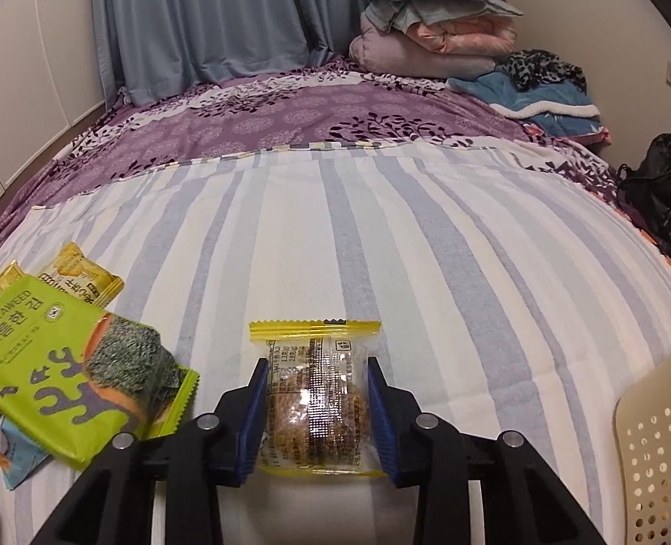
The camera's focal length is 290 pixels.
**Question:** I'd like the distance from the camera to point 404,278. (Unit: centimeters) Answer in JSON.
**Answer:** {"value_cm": 17.5}

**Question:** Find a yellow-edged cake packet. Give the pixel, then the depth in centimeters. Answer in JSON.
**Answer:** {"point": [316, 401], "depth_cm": 9.8}

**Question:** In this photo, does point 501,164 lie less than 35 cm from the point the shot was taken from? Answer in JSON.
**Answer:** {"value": false}

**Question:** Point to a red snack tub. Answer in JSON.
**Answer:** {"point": null}

